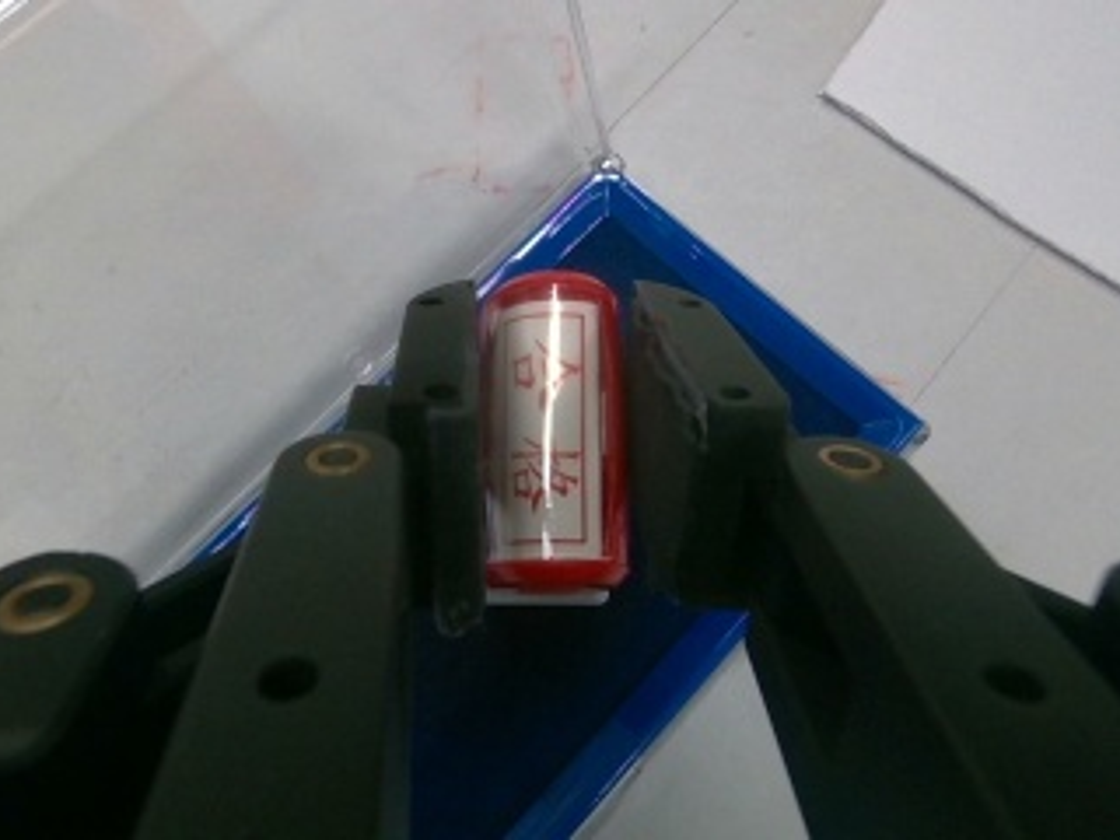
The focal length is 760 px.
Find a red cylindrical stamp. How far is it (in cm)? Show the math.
Position in the image: (547, 316)
Edges: (550, 271), (559, 593)
Size in pixels = sqrt((559 - 550)^2 + (593 - 271)^2) = 322 px
Real size ≈ 4.6 cm
Distance from the camera = focal length * real size / size in pixels = 760 * 4.6 / 322 = 10.9 cm
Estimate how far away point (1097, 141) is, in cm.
17.4
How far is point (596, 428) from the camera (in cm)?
10.5
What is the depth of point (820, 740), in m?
0.070
